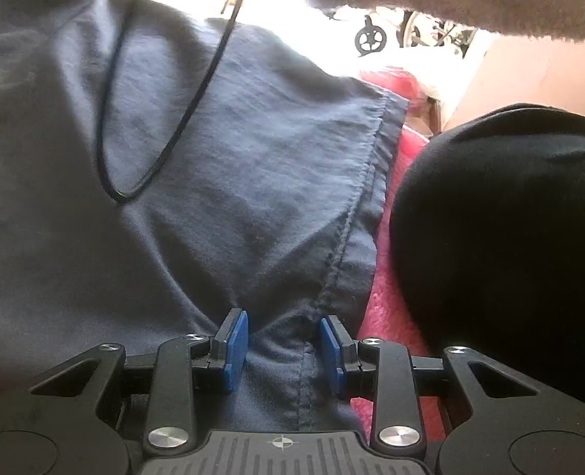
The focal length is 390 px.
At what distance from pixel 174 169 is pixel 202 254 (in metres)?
0.048

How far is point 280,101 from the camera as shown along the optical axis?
241 millimetres

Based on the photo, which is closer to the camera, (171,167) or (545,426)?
(545,426)

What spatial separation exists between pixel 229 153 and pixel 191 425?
15.5 centimetres

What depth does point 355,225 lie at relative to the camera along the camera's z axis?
0.650ft

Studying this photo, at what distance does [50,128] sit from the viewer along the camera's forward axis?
6.56 inches

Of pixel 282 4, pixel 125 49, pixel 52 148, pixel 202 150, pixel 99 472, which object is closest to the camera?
pixel 99 472

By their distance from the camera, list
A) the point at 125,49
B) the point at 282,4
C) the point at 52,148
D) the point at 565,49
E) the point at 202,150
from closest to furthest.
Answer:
the point at 52,148 → the point at 202,150 → the point at 125,49 → the point at 565,49 → the point at 282,4

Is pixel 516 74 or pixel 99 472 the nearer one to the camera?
pixel 99 472

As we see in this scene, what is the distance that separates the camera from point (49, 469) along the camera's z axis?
0.046 m

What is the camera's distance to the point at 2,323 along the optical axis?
11.4 centimetres

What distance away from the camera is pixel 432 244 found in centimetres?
18.8

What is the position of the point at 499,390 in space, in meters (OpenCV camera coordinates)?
(0.050, 0.037, 0.079)

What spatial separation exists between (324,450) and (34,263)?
0.430 feet

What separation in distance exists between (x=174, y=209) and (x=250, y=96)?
0.102 meters

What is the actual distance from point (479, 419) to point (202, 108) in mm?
204

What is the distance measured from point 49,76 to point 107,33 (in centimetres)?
7.2

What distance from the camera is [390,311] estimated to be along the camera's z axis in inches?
7.40

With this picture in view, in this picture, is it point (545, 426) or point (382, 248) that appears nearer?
point (545, 426)

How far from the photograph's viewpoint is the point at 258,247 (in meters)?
0.174

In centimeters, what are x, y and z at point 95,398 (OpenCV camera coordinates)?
(-4.0, 3.3, 6.8)

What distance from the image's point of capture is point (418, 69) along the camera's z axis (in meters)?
1.311

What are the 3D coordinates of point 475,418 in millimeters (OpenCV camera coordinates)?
(35, 35, 63)
